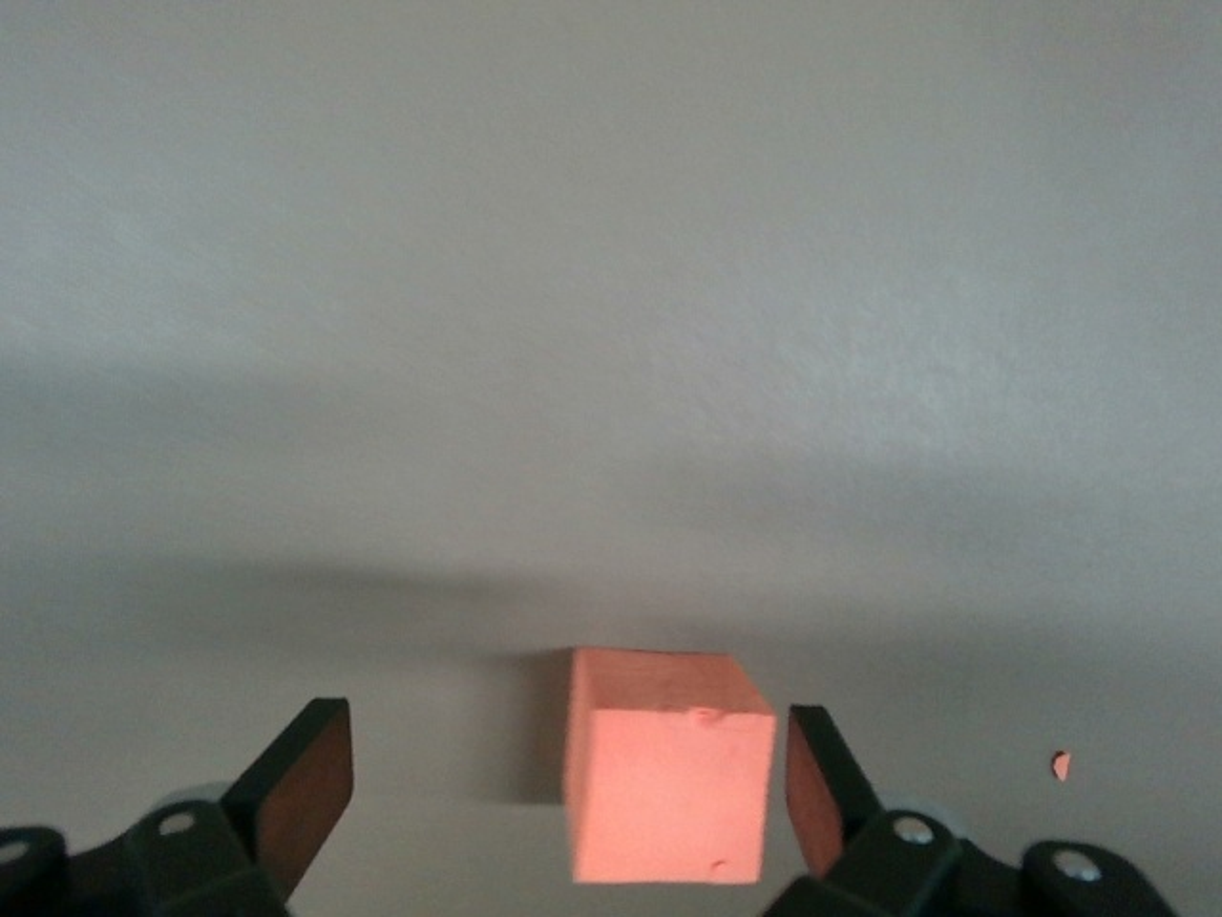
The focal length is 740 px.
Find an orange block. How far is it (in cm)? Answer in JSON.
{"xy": [669, 753], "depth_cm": 22.9}
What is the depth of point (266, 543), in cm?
26.7
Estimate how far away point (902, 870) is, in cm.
9.6
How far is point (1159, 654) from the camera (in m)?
0.316
